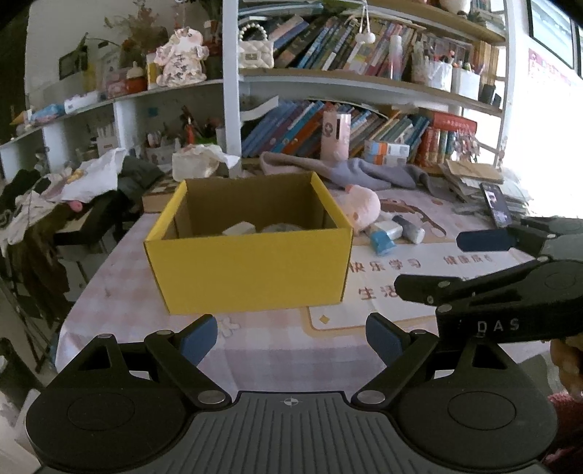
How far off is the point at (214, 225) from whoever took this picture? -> Close to 0.51m.
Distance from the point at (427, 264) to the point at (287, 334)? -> About 0.29m apart.
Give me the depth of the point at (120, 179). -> 0.65m, roughly.
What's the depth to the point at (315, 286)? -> It's roughly 0.35m from the lens.
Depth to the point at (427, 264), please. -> Depth: 0.46m.
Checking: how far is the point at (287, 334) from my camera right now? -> I'd estimate 0.33m.
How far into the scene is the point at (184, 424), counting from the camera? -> That's 0.05m.
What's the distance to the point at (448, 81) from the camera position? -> Roughly 0.64m.
